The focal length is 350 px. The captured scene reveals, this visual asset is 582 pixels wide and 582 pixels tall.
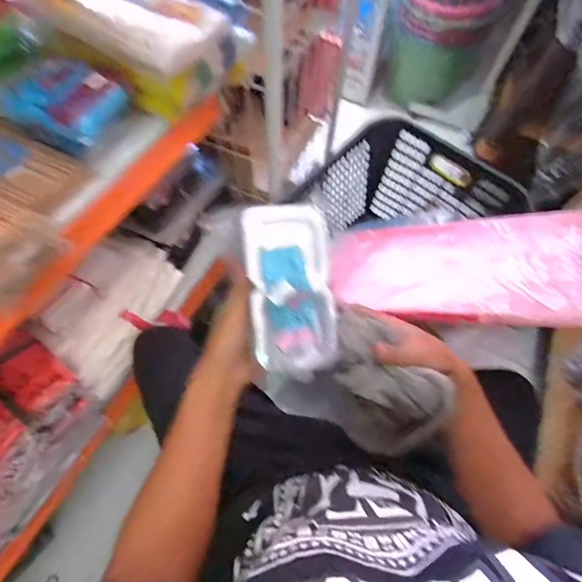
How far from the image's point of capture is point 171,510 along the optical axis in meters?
0.324

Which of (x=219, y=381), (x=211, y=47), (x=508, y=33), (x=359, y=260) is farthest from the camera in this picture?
(x=508, y=33)

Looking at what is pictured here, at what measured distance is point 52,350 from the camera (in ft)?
1.877

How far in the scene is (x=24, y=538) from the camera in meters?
0.571

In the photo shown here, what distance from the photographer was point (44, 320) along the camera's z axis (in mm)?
564

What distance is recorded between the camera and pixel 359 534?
26.9 cm

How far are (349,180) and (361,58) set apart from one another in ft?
2.258

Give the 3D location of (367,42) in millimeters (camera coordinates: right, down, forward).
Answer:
(271, -875, 1250)

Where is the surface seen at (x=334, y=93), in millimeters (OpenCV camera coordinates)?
(108, -489, 880)

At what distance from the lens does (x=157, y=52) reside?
394 mm

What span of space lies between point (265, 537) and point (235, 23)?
2.020ft

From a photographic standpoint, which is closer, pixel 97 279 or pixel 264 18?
pixel 264 18

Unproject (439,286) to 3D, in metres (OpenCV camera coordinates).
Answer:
(0.300, -0.008, 0.713)

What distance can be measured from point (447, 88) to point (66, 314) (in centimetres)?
143.0

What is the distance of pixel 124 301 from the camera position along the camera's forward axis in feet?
2.126

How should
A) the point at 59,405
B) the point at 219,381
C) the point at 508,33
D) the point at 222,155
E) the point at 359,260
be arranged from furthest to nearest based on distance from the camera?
the point at 508,33, the point at 359,260, the point at 222,155, the point at 59,405, the point at 219,381

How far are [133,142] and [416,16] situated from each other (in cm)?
112.6

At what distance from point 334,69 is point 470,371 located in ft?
2.451

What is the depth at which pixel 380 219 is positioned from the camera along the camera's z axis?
41.25 inches

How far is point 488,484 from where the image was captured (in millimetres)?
366

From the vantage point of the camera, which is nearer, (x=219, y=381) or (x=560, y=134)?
(x=219, y=381)

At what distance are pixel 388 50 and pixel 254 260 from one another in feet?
4.466
